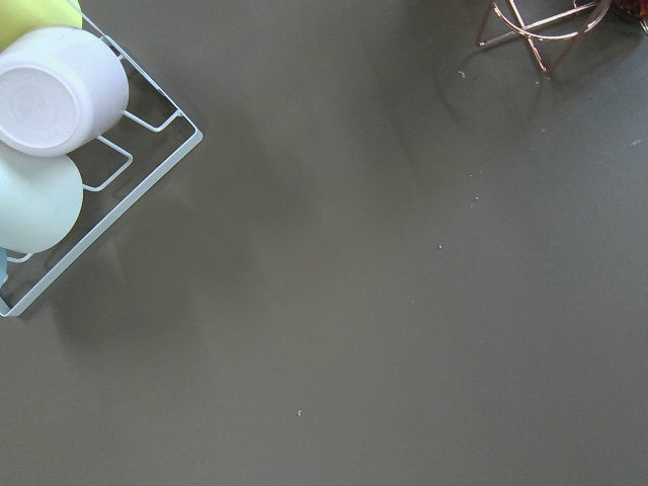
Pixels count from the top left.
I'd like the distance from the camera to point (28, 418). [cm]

Looking through the camera, point (28, 418) is about 39.1 cm away.

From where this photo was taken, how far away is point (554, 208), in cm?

The camera is separated from point (554, 208) by 36.8 cm.

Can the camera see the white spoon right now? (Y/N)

N.

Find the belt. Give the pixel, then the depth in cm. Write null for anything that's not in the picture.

null

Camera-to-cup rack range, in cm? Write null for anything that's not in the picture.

From where the picture was taken, the cup rack is about 40.3 cm away.

